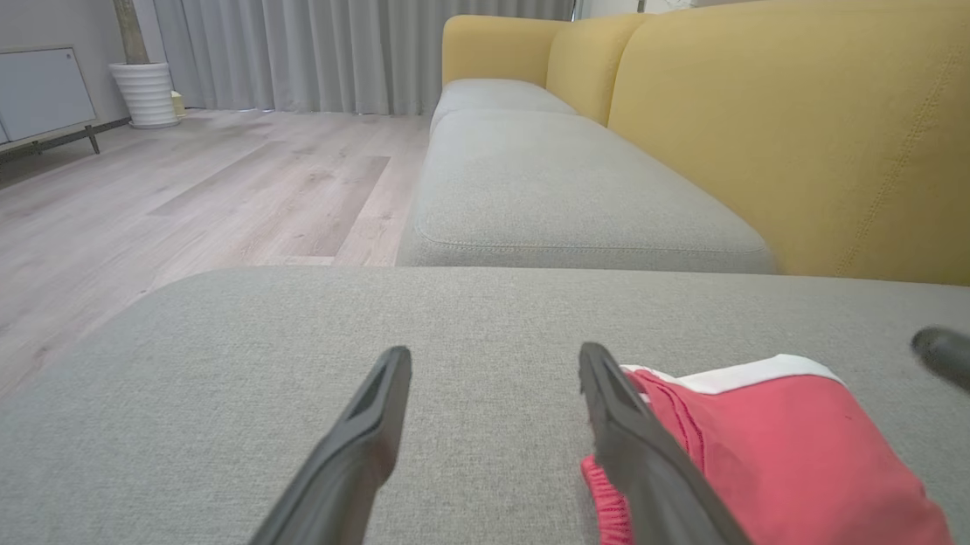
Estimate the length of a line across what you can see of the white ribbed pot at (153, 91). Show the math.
Physical size ≈ 28.6 cm
Endpoints: (124, 99), (171, 87)
Apparent size = √((171 − 124)² + (99 − 87)²) = 49 px
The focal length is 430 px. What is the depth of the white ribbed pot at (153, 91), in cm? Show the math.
Depth = focal length × physical size ÷ apparent size = 430 × 28.6 ÷ 49 = 251.0 cm
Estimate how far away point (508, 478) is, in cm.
21.7
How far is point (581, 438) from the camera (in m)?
0.24
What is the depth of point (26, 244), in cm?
123.3
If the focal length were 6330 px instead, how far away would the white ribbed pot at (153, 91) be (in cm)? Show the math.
Depth = focal length × physical size ÷ apparent size = 6330 × 28.6 ÷ 49 = 3694.7 cm
